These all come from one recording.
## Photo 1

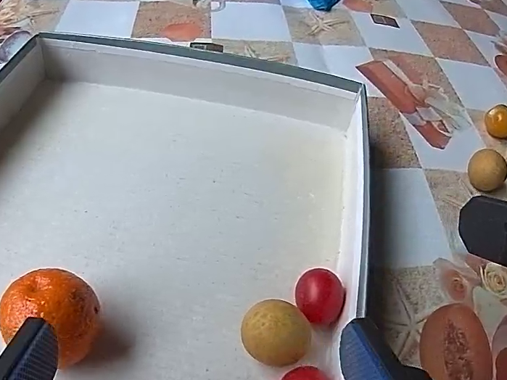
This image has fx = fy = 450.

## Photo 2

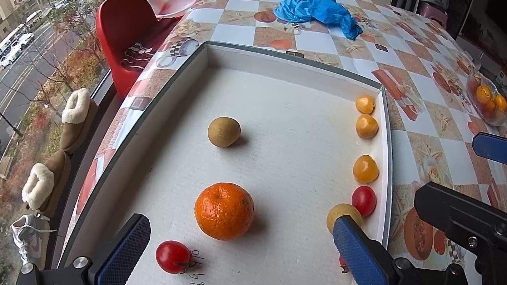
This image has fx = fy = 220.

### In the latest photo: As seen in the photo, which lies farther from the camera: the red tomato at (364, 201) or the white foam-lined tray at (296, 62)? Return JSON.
{"estimate": "white foam-lined tray"}

